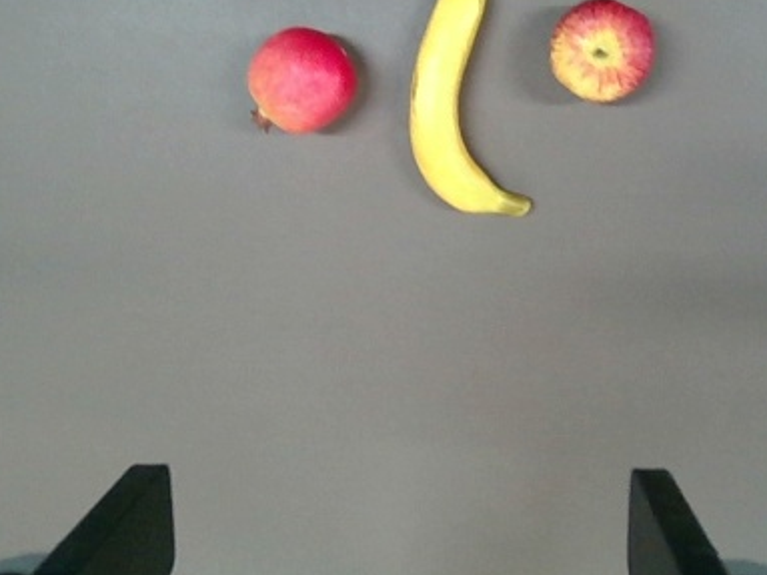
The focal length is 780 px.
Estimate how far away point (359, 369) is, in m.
0.670
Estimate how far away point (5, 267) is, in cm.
68.8
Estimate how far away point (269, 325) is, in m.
0.672
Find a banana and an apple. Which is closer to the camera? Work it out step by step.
Banana: pixel (439, 151), depth ≈ 59.0 cm
Apple: pixel (605, 41), depth ≈ 53.6 cm
Compare the depths: 53.6 < 59.0
Closer to the camera: apple
